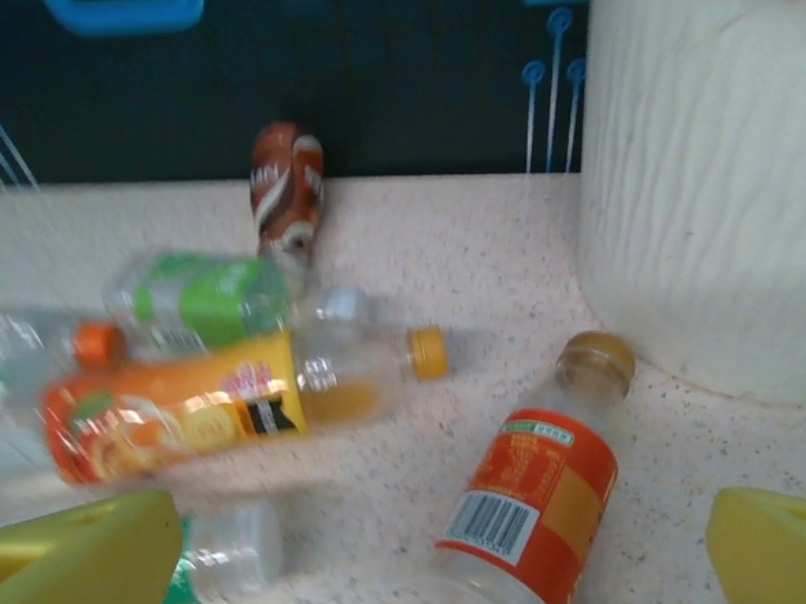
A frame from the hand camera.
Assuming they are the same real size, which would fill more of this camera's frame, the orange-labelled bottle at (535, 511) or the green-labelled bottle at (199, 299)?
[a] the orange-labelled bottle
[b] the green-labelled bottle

a

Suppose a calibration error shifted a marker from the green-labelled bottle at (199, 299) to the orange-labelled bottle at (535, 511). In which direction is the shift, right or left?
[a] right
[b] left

a

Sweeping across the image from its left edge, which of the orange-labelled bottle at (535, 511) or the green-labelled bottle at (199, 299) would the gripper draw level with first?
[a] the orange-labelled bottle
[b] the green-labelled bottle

b

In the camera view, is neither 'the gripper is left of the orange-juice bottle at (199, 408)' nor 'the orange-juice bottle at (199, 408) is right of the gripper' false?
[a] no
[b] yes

a

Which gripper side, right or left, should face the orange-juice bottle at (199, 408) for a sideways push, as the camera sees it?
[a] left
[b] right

a

